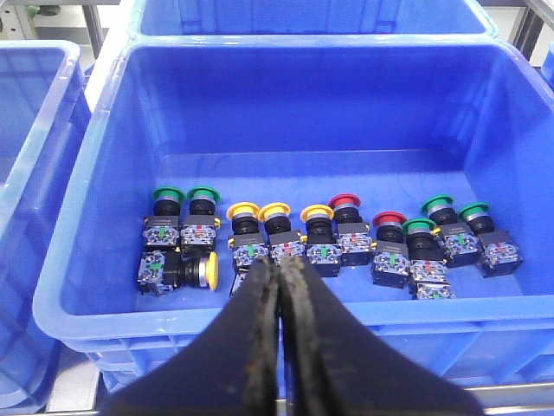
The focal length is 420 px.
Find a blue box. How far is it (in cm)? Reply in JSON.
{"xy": [157, 17], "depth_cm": 55.9}
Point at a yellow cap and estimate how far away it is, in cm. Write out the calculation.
Location: (272, 208)
Opposite edges: (258, 215), (289, 206)
Apparent size = √((289 − 258)² + (215 − 206)²) = 32 px
Physical size ≈ 3.6 cm
Distance = focal length × physical size / apparent size = 420 × 3.6 / 32 = 47.2 cm
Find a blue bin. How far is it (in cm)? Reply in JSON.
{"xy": [45, 114], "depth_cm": 37.0}
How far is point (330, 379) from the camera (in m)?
0.061
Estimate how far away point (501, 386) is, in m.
0.372
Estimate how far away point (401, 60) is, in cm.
48.0
